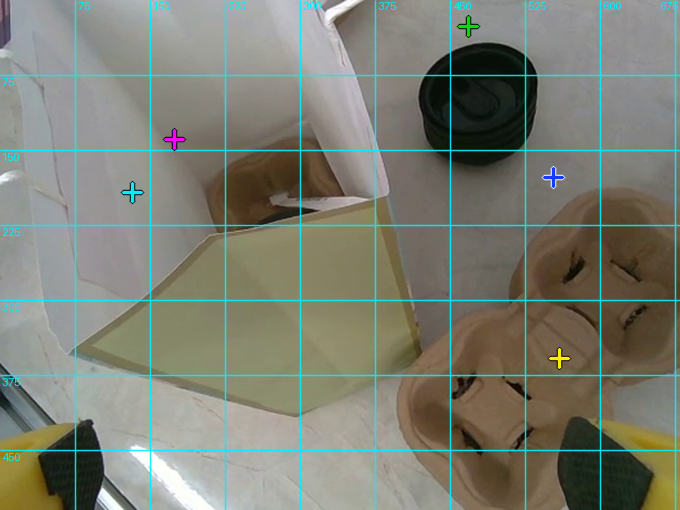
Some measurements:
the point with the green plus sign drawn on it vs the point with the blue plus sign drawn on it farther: point with the green plus sign drawn on it
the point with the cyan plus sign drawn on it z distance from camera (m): 0.26
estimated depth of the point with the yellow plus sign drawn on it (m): 0.29
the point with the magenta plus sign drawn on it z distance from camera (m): 0.38
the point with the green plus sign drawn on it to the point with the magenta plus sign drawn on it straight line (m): 0.31
